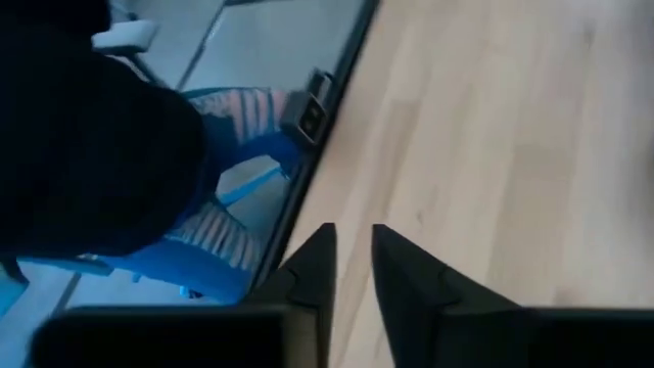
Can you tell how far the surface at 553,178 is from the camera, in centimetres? 28 centimetres
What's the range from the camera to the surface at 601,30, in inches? 12 inches
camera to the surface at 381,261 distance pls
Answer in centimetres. 9 centimetres
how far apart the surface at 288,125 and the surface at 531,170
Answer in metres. 0.23 metres
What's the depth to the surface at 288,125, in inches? 14 inches
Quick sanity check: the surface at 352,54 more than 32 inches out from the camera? no
